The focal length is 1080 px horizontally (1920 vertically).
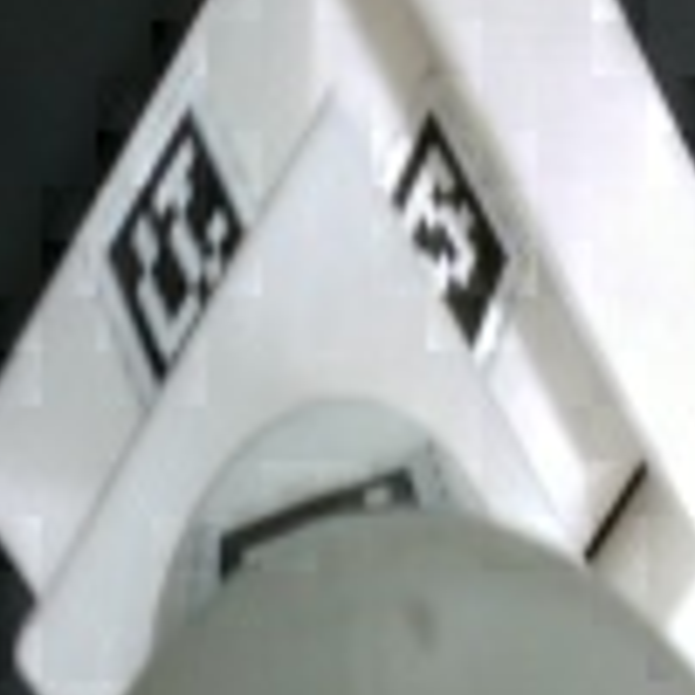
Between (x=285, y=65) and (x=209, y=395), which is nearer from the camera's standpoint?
(x=209, y=395)

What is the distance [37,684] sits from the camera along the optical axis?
0.14 meters

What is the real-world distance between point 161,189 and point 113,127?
17 millimetres

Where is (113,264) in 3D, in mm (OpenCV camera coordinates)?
(-39, -8, 183)

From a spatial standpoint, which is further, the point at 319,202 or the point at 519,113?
the point at 519,113

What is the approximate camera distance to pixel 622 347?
0.17m

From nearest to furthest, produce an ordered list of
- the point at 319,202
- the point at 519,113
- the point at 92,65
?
the point at 319,202 → the point at 519,113 → the point at 92,65

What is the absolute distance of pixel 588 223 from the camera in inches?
6.73

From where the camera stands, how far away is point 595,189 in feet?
0.56

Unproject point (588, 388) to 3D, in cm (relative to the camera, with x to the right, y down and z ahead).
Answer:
(4.2, 0.4, 19.2)

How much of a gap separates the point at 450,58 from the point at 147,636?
6.7cm

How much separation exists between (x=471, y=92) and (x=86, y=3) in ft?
0.23

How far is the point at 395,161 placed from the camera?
0.599ft

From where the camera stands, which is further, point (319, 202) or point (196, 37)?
point (196, 37)

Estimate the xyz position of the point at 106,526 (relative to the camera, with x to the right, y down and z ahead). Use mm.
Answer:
(-31, 13, 136)

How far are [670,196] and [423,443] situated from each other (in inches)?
2.32

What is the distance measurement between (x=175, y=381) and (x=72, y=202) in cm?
6.6

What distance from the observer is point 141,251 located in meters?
0.18

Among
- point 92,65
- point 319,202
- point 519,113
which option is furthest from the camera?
point 92,65

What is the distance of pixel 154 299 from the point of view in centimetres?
17.9

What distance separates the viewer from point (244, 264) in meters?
0.13

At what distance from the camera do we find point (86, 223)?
0.19 m

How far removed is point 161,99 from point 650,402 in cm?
8.5
